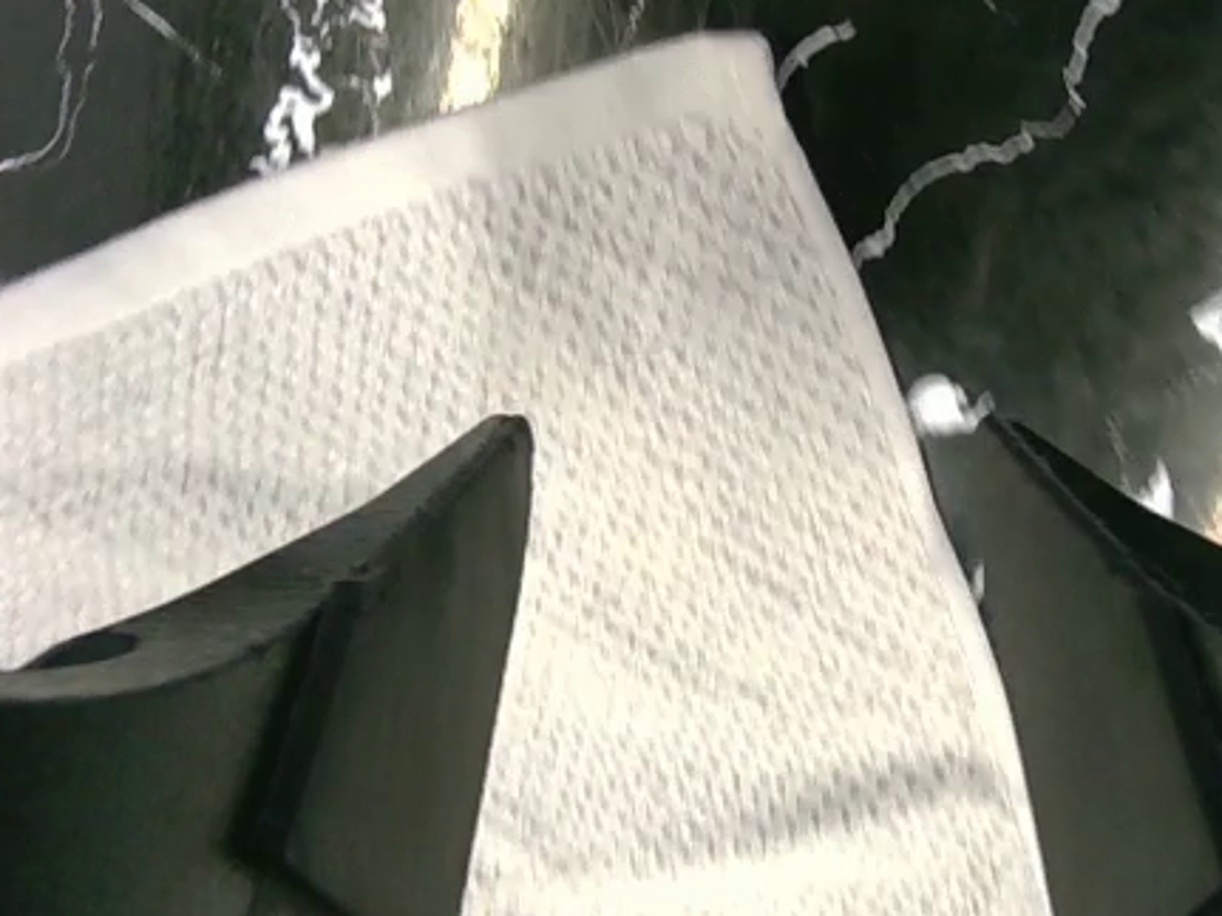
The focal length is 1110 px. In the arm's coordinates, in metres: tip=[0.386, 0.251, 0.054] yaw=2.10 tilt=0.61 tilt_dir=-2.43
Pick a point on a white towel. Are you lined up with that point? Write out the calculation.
White towel: at (755, 752)
Where the gripper would land if lowered straight down: (782, 350)
Offset right in the picture ≈ -0.006 m
Offset up in the picture ≈ -0.083 m
Picture right, in the arm's axes = (cos(yaw), sin(yaw)) = (cos(2.10), sin(2.10)) = (-0.505, 0.863)
Picture up, in the arm's axes = (-sin(yaw), cos(yaw)) = (-0.863, -0.505)
Move = offset right × picture right + offset up × picture up = -0.006 × (-0.505, 0.863) + (-0.083) × (-0.863, -0.505) = (0.075, 0.037) m
Goal = tip + move = (0.386, 0.251) + (0.075, 0.037) = (0.461, 0.288) m
Distance to move = √(0.075² + 0.037²) = 0.084 m
Lined up (within 0.02 m)? 0.084 ≥ 0.02, so no
